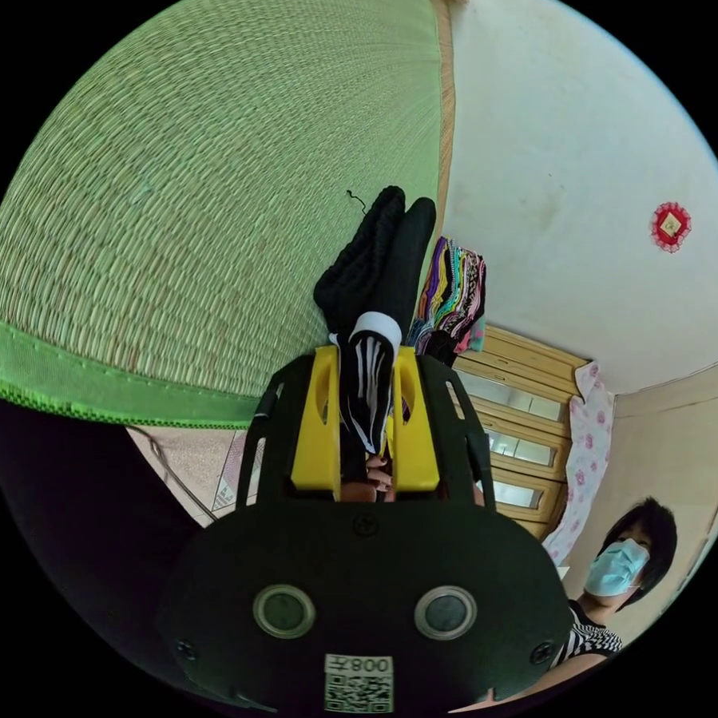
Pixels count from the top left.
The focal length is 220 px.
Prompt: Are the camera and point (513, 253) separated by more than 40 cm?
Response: yes

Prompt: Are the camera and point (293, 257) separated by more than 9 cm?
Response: yes

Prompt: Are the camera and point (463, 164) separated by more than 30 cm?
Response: yes

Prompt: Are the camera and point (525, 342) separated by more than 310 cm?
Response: no

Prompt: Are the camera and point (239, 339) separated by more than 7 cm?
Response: yes

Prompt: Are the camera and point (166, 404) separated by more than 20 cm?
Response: no

